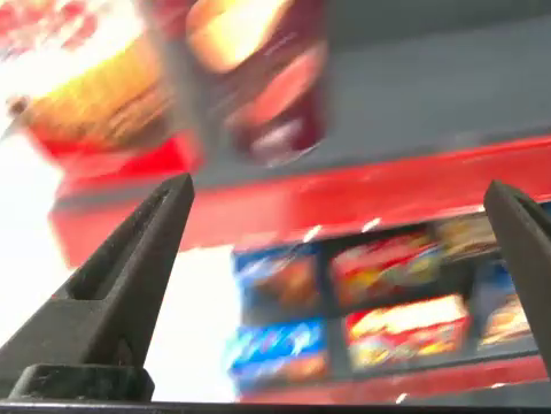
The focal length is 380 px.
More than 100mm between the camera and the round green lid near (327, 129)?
I can't answer that: there isn't a round green lid in the photo.
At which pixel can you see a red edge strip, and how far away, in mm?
(424, 190), 225mm
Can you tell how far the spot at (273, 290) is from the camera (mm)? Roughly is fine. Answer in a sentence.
Relative to the camera, the spot at (273, 290) sits at a depth of 539mm.
